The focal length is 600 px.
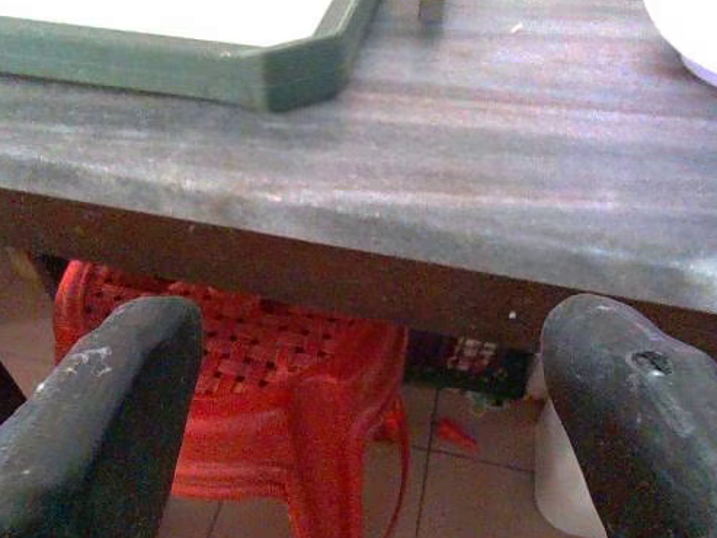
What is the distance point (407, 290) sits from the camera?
187mm

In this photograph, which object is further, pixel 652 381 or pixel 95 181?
pixel 95 181

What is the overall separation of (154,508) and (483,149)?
156mm

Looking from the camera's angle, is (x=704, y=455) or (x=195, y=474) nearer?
(x=704, y=455)

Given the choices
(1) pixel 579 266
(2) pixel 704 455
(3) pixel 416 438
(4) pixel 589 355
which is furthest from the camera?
(3) pixel 416 438

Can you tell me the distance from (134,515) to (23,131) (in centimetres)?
17.2

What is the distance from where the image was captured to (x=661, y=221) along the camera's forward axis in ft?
0.571

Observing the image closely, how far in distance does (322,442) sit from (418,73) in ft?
0.997

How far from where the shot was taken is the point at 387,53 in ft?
0.786

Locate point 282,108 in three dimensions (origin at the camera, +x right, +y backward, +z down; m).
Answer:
(-0.027, -0.206, -0.055)

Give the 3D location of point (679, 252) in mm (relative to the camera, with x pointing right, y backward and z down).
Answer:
(88, -166, -4)

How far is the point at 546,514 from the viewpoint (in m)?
0.821

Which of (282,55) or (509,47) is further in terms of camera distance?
(509,47)

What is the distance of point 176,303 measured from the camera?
9.3cm

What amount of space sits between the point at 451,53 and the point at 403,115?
0.170 ft

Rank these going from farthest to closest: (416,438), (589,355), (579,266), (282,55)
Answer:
(416,438), (282,55), (579,266), (589,355)

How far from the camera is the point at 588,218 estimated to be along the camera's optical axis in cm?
17.4

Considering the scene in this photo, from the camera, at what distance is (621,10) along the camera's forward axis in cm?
27.5

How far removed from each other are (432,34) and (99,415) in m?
0.230

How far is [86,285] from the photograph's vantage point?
496 mm

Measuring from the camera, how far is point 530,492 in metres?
0.847

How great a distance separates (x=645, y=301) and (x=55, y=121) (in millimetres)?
196

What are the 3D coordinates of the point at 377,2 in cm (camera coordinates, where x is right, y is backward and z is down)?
(0.8, -26.3, -11.6)
